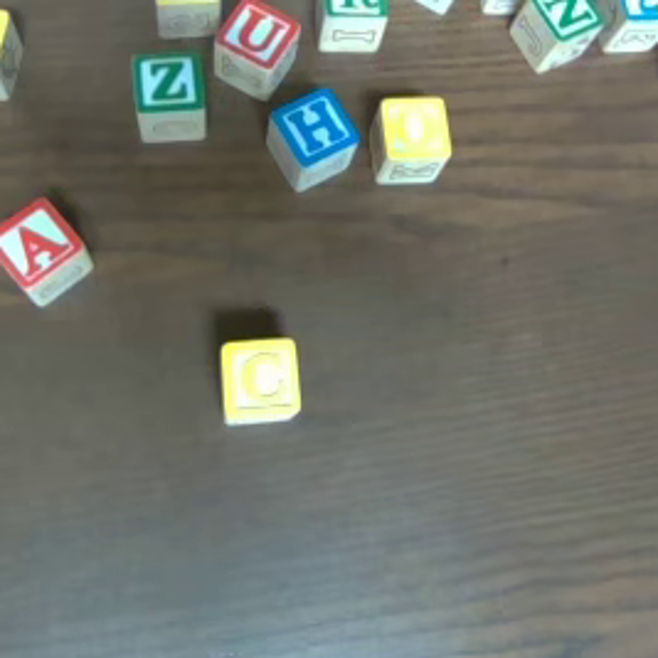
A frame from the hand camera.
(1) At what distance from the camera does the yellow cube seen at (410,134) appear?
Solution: 35.6 cm
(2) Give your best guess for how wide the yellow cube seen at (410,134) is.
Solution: 3.4 cm
